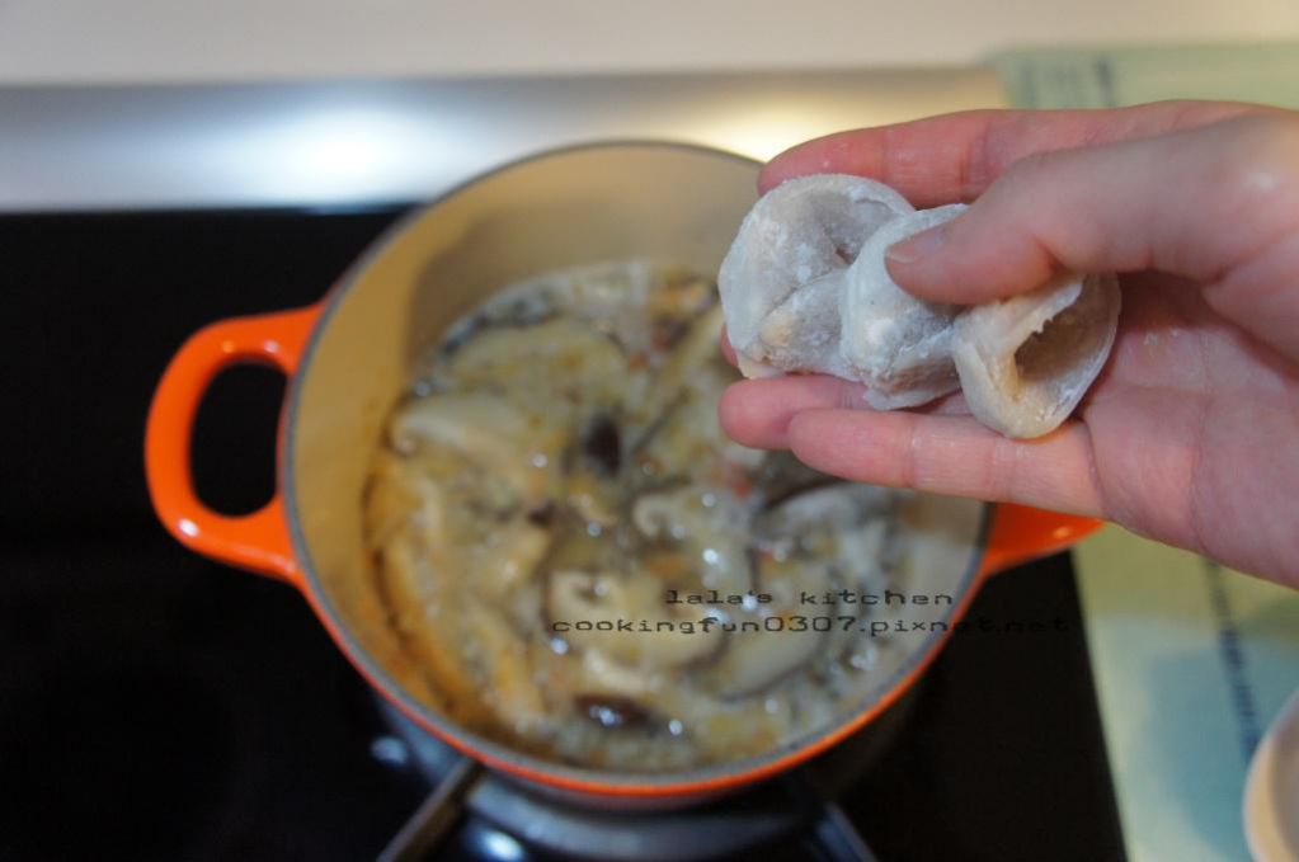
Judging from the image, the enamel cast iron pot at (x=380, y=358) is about 25.7 centimeters long.
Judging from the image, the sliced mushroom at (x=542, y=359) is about 5.4 centimeters long.
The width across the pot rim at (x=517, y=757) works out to 15.3 centimeters.
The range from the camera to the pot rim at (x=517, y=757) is 35.8 centimeters.
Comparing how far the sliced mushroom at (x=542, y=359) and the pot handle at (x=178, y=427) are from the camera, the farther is the sliced mushroom.
